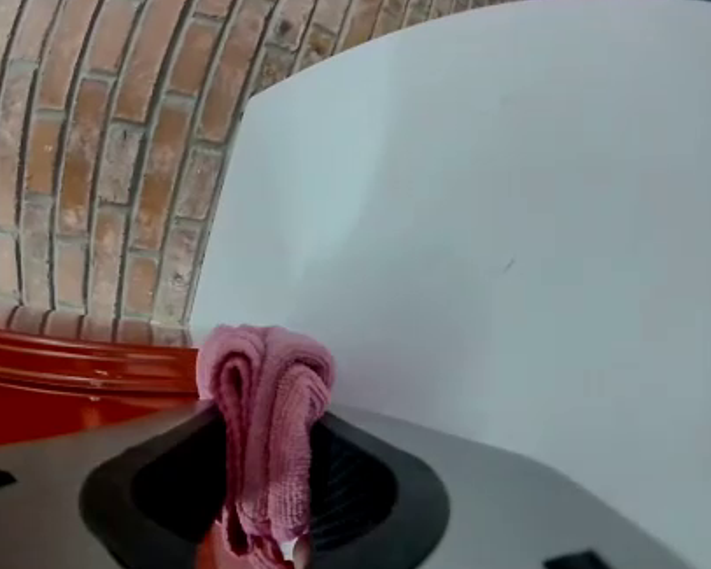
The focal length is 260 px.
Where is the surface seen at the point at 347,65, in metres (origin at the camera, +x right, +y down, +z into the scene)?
(0.004, -0.148, 0.151)

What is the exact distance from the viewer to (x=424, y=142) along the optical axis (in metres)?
0.111

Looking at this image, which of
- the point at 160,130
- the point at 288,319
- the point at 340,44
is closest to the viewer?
the point at 288,319

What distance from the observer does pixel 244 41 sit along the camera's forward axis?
273 millimetres

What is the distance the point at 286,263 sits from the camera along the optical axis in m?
0.185

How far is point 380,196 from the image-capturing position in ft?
0.418

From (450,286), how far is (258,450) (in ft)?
0.287

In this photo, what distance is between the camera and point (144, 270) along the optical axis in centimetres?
33.0

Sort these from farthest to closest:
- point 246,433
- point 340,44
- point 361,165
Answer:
1. point 340,44
2. point 361,165
3. point 246,433

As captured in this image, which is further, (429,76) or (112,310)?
(112,310)

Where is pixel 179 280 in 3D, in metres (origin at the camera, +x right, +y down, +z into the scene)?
(-0.291, -0.003, 0.375)

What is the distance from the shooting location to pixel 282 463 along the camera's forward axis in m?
0.074

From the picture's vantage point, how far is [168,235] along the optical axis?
334 mm

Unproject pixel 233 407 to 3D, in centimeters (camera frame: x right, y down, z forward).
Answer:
(-3.9, 4.3, 7.9)

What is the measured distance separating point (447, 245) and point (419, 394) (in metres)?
0.058

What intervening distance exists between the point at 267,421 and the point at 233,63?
44.0 cm

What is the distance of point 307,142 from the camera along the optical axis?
180mm

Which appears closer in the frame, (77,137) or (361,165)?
(361,165)

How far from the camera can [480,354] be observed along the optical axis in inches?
3.55

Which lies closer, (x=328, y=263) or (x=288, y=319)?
(x=328, y=263)

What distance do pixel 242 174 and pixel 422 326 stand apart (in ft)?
0.940

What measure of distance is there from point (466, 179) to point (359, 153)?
0.216ft

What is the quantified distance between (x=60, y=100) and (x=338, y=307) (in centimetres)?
43.6
